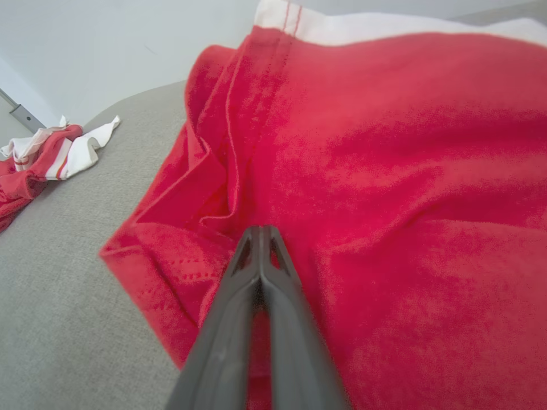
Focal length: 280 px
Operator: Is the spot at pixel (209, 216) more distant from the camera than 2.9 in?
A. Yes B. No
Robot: A
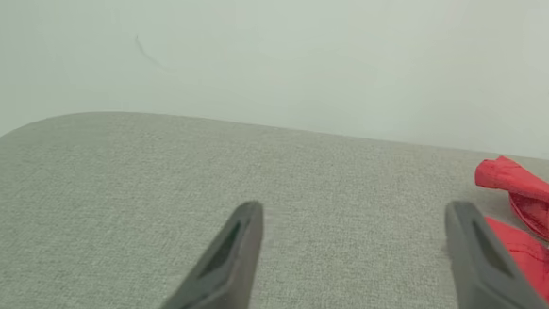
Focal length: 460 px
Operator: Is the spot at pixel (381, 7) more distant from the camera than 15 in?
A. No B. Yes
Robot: B
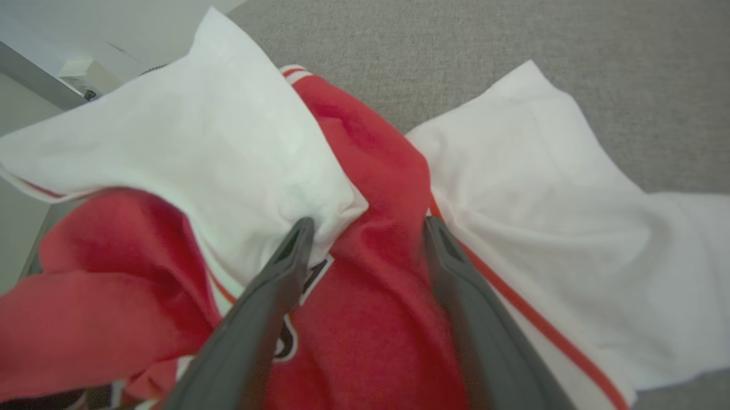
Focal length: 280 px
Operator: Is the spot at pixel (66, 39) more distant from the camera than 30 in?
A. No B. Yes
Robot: A
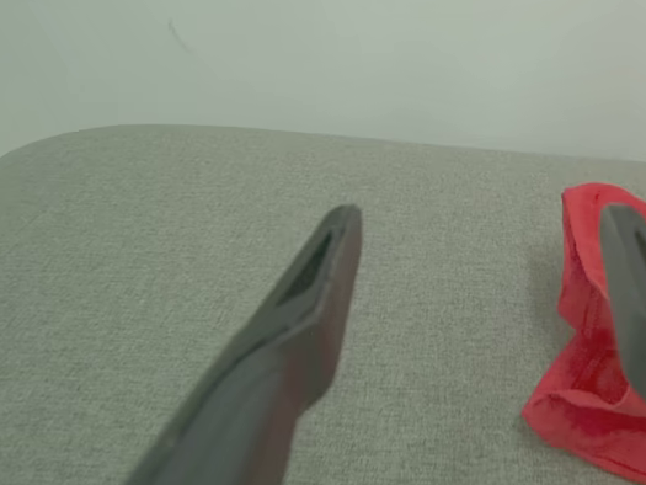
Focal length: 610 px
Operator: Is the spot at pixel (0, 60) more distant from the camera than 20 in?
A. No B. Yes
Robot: B
